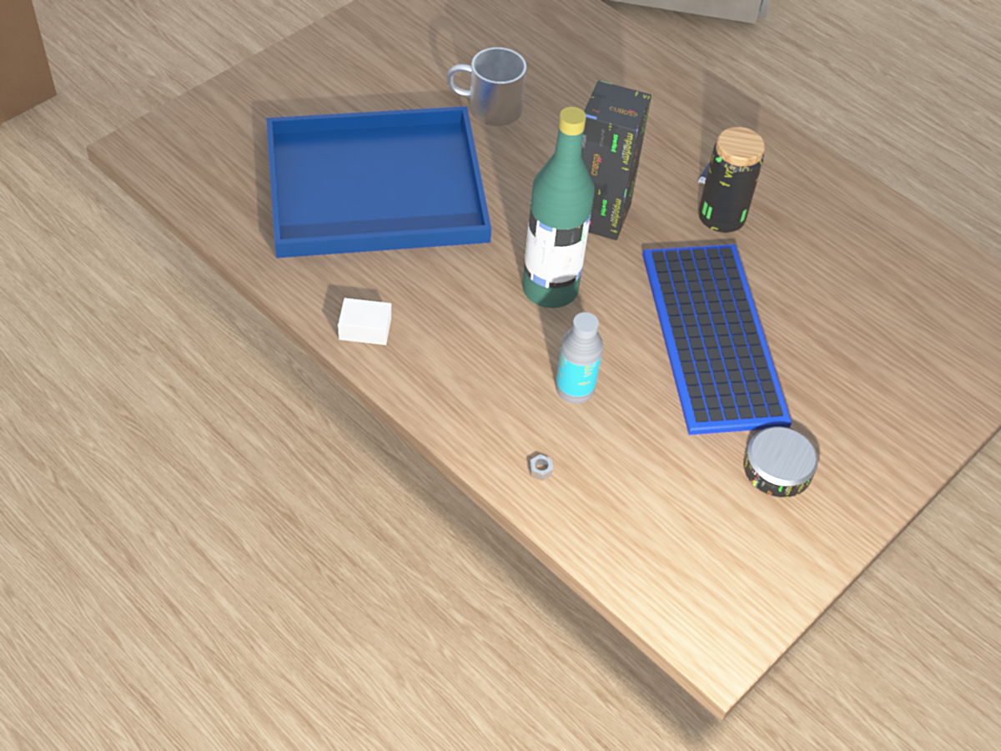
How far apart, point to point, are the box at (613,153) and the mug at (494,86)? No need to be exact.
1 ft
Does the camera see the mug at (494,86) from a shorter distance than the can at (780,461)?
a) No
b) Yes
a)
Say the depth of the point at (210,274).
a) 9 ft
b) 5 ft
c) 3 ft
a)
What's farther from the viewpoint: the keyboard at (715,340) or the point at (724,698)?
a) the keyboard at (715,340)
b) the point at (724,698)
a)
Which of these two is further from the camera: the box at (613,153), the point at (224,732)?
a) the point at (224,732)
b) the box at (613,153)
a)
